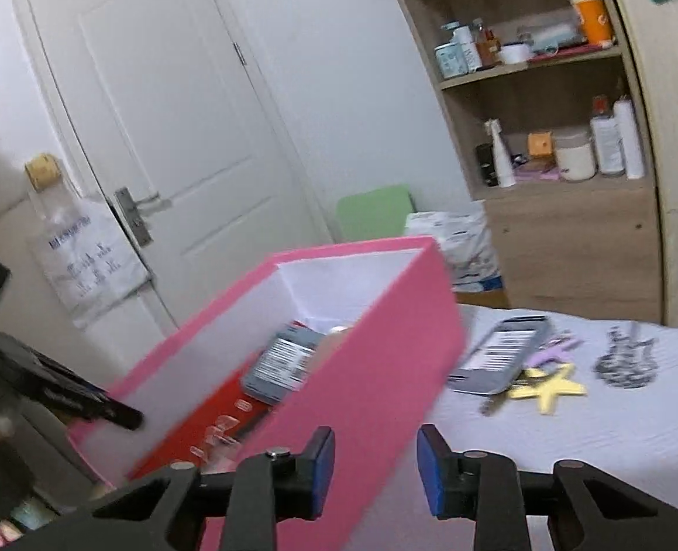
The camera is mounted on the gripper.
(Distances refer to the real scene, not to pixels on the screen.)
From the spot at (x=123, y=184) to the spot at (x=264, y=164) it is 0.63 m.
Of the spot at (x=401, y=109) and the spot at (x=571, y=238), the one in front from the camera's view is the spot at (x=571, y=238).
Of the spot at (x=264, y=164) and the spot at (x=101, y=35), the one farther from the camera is the spot at (x=264, y=164).
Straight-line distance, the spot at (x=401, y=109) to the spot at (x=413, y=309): 1.39 m.
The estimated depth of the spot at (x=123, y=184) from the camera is 1.33 m.
